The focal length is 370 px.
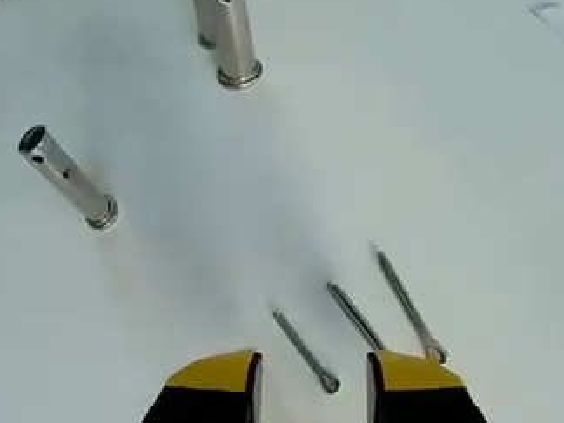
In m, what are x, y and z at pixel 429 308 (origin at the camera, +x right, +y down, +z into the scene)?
(0.060, 0.041, 0.139)

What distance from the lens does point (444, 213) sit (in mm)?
157

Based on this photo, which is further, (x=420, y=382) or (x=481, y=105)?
(x=481, y=105)

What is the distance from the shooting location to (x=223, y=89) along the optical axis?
0.655ft

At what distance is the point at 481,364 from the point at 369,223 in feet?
0.260

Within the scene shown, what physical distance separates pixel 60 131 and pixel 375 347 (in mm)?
214

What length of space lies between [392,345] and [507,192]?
0.313ft

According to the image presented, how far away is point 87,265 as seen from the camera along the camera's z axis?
0.158 metres

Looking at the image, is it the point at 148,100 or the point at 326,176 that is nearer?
the point at 326,176

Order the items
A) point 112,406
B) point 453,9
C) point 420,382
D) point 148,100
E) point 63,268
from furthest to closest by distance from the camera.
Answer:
point 453,9 > point 148,100 > point 63,268 > point 112,406 > point 420,382

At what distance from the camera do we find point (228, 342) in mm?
140

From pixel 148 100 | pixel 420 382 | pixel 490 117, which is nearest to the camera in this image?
pixel 420 382

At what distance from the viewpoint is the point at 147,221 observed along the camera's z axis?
0.166 meters

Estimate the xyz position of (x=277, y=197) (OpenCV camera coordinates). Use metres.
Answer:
(-0.002, -0.006, 0.167)

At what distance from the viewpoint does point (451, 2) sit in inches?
9.10

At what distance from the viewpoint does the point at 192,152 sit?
0.182 meters

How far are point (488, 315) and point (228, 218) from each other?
0.122 meters

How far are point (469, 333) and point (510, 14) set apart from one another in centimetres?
25.3

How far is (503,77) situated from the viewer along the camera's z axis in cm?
19.3

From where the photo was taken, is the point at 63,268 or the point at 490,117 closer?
the point at 63,268

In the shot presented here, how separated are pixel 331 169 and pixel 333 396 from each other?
101 millimetres

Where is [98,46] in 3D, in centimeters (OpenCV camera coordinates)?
(-14.2, -12.4, 23.5)

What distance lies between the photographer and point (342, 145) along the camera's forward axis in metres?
0.177
